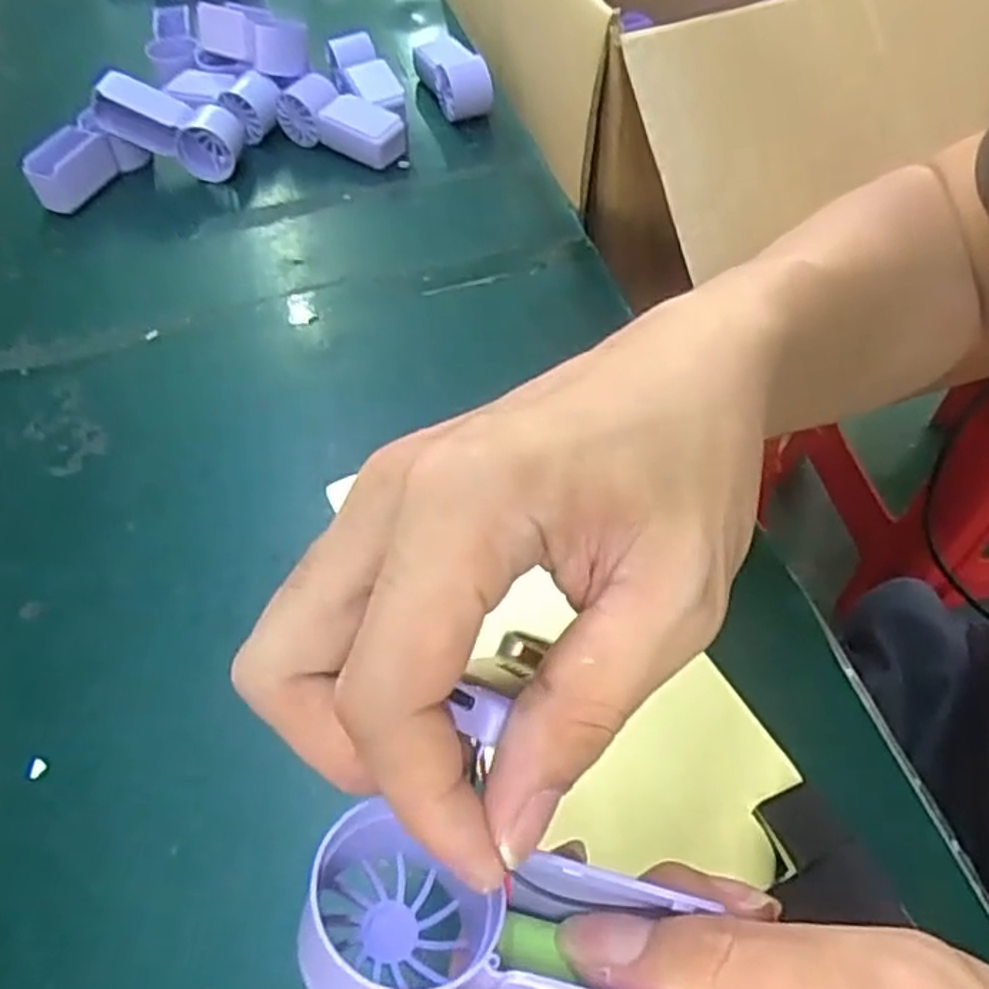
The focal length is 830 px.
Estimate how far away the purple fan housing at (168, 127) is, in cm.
56.8
